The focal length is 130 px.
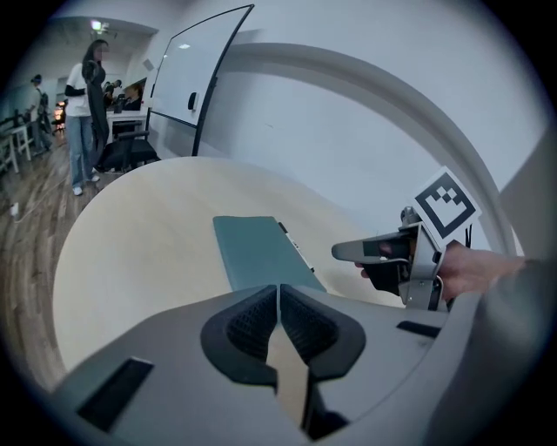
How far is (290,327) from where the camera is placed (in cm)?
9.1

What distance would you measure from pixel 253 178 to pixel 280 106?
1.968ft

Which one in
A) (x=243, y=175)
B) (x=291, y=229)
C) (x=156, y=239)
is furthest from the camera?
(x=243, y=175)

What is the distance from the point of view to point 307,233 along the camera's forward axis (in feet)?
1.284

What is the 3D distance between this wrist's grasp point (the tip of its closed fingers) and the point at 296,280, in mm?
139

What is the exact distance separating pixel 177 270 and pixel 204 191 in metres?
0.243

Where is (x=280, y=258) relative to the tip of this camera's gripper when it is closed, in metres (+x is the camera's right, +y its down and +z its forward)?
(-0.004, 0.021, 0.152)

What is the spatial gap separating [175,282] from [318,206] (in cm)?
59.9

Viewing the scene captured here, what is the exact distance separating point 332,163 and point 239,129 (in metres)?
0.741

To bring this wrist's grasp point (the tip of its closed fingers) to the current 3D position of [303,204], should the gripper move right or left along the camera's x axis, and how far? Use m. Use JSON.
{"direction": "right", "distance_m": 0.099}

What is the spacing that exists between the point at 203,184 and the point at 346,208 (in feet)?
2.568

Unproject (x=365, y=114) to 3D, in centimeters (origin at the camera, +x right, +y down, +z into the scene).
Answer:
(48.9, -60.8, 53.9)

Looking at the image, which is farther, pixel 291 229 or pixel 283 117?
pixel 283 117

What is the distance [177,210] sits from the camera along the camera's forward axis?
0.245 metres

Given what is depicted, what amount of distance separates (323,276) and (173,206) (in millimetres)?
371

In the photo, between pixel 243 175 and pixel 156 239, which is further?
pixel 243 175

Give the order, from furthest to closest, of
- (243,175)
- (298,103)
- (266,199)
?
(298,103), (243,175), (266,199)

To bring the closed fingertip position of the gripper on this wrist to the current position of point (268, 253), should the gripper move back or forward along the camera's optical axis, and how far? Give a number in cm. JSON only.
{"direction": "forward", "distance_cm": 14.8}

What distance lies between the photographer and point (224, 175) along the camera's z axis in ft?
1.540

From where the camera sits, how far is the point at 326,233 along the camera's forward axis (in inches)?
17.36

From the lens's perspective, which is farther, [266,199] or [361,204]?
[361,204]

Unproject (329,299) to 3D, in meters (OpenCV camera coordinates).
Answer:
(0.034, 0.052, 0.077)

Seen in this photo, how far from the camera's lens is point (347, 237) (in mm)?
497

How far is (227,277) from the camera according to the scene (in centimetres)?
19.3

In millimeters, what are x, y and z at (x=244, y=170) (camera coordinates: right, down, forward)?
(-162, -250, 602)

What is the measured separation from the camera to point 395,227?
67.1 cm

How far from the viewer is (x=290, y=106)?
68.6cm
